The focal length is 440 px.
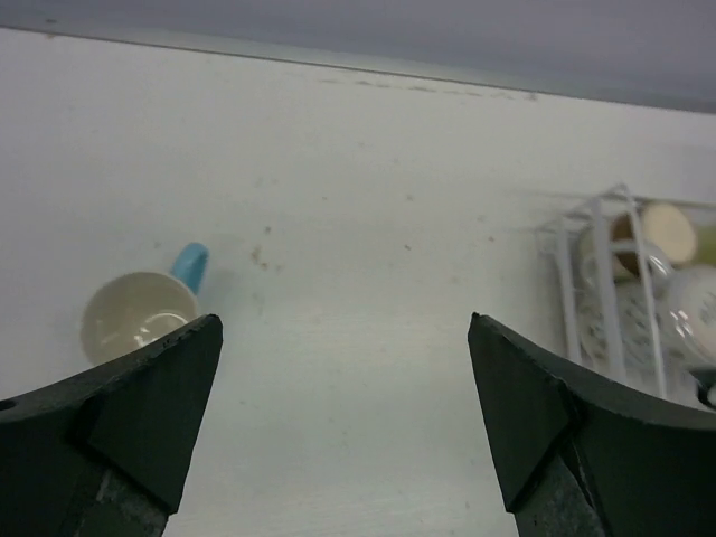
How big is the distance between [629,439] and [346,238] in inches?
15.92

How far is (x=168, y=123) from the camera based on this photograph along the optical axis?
1.471 feet

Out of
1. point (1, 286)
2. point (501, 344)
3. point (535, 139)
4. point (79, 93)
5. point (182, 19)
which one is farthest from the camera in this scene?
point (535, 139)

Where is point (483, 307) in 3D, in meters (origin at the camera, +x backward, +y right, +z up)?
(-0.488, 0.133, -0.039)

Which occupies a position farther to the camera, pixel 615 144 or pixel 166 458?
pixel 615 144

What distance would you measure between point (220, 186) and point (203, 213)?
34 millimetres

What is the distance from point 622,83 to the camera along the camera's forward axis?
0.618 metres

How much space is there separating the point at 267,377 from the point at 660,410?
1.241ft

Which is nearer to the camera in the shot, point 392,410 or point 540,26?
point 392,410

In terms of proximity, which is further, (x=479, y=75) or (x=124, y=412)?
(x=479, y=75)

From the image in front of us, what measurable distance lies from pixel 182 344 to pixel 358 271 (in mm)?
340

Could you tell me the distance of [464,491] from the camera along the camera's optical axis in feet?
1.436

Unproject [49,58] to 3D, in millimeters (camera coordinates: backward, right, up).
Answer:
(-435, -318, 215)

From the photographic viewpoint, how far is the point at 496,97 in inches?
21.98

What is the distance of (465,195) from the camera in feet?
1.686

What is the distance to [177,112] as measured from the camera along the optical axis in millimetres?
453

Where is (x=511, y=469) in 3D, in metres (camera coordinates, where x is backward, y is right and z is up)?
(-0.119, 0.040, -0.054)

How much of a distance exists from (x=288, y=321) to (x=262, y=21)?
1.082 ft

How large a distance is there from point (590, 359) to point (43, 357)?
0.535 metres

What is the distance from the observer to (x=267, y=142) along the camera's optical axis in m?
0.470

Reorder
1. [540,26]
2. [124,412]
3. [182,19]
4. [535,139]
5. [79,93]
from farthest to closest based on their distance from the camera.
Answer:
[535,139], [540,26], [182,19], [79,93], [124,412]

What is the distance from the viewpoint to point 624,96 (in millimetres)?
622

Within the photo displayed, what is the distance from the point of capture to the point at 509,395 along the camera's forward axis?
0.122 m
